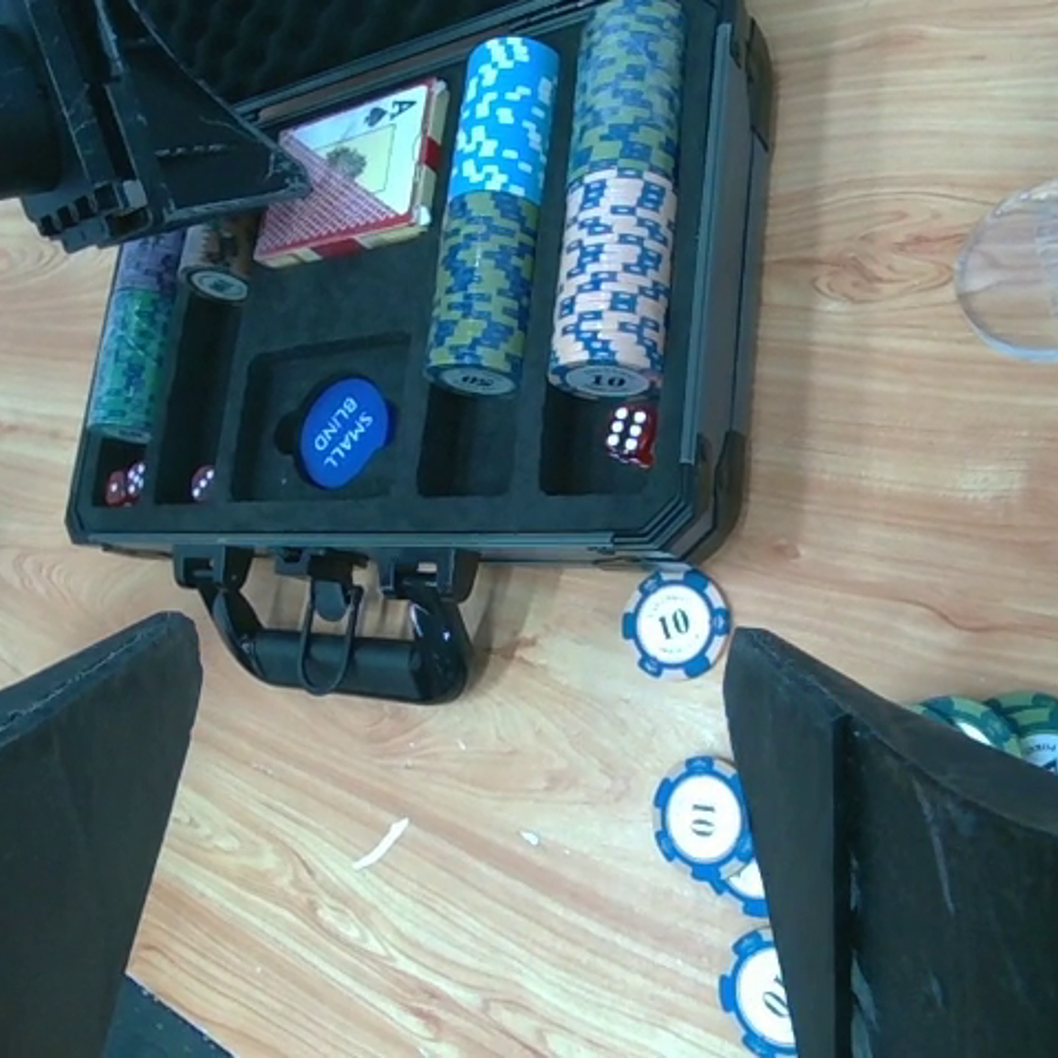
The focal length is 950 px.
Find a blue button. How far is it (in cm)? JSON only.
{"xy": [344, 424], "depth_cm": 40.2}
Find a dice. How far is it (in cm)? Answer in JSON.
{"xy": [631, 424], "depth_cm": 31.3}
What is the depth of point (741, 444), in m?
0.325
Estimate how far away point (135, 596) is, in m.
0.511
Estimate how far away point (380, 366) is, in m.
0.389
